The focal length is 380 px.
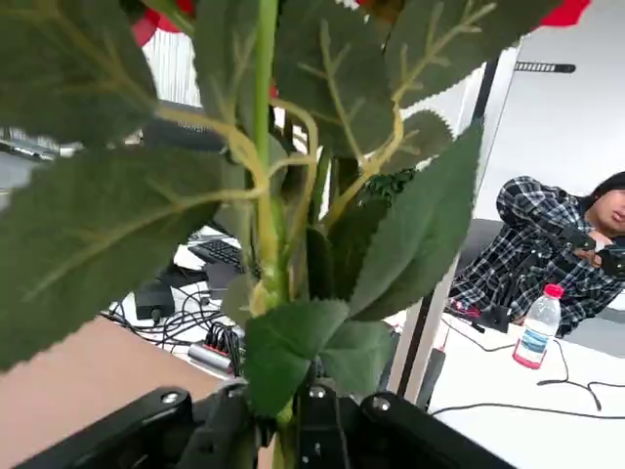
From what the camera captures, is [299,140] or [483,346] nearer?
[299,140]

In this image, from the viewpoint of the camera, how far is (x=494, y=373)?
2.805 feet

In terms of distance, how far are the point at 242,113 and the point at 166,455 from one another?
0.09 metres

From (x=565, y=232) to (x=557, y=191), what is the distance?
0.641 ft

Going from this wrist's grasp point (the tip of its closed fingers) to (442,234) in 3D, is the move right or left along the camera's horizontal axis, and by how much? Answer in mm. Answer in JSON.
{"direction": "right", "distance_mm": 39}

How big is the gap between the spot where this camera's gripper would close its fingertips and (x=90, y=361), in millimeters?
691

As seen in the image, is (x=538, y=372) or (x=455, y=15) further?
(x=538, y=372)

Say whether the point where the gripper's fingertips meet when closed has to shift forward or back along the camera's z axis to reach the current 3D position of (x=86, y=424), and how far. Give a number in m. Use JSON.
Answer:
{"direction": "forward", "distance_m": 0.407}

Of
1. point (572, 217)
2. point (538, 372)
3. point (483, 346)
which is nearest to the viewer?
point (538, 372)

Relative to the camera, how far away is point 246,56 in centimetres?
7.7

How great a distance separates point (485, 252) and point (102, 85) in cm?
186.6

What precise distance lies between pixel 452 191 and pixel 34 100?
86 millimetres

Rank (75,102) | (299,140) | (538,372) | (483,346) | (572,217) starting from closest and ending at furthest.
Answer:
1. (75,102)
2. (299,140)
3. (538,372)
4. (483,346)
5. (572,217)

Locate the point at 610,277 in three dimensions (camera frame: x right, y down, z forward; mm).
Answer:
(1159, 149, 1467)

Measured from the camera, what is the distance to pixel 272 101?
85mm

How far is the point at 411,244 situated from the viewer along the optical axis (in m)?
0.09

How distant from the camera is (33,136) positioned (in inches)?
2.86

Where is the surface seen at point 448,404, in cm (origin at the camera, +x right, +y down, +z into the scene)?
(26.4, 32.2, 73.8)

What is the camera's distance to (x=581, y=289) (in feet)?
4.87

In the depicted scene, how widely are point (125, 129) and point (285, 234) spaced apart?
0.143 feet

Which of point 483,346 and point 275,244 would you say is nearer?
point 275,244

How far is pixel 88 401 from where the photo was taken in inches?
23.82

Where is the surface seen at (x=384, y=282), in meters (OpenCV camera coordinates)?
(0.017, 0.011, 0.093)

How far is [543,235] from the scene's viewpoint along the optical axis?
62.28 inches

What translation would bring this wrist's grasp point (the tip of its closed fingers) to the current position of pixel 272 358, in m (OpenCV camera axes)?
(-0.002, -0.021, -0.061)

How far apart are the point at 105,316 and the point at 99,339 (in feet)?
0.29

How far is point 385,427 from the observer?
0.315ft
